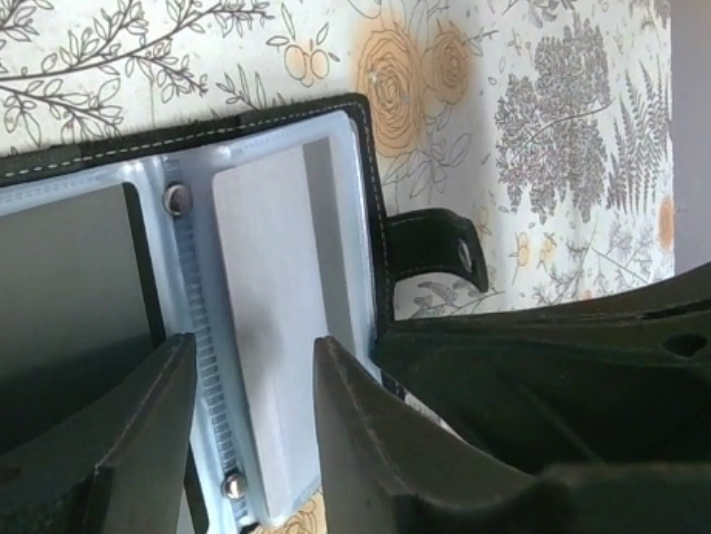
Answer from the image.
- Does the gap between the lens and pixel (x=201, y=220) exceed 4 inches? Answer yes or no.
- yes
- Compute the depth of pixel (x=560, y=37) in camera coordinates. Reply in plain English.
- Somewhere near 13.3 inches.
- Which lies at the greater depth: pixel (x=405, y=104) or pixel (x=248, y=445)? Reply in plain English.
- That would be pixel (x=405, y=104).
